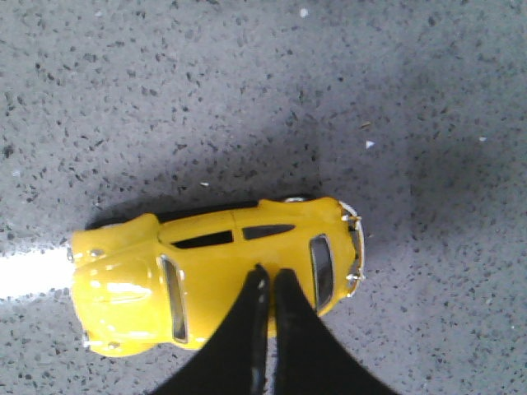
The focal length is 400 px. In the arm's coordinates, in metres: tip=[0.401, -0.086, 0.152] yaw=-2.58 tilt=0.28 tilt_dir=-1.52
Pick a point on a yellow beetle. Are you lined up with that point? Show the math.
Yellow beetle: pixel (223, 263)
Where the gripper would land: (250, 251)
Gap right in the picture ≈ -0.013 m
Gap up in the picture ≈ 0.008 m (measured in the arm's xy plane; from this camera angle, the point appears below the landing spot)
Picture right, in the arm's axes = (cos(yaw), sin(yaw)) = (cos(-2.58), sin(-2.58)) = (-0.846, -0.533)
Picture up, in the arm's axes = (-sin(yaw), cos(yaw)) = (0.533, -0.846)
Move = gap right * picture right + gap up * picture up = -0.013 * (-0.846, -0.533) + 0.008 * (0.533, -0.846) = (0.015, 0.000) m
Target = tip + move = (0.401, -0.086) + (0.015, 0.000) = (0.416, -0.086) m
Length of the move = sqrt(0.015^2 + 0.000^2) = 0.015 m
Lined up (within 0.02 m)? 0.015 < 0.02, so yes
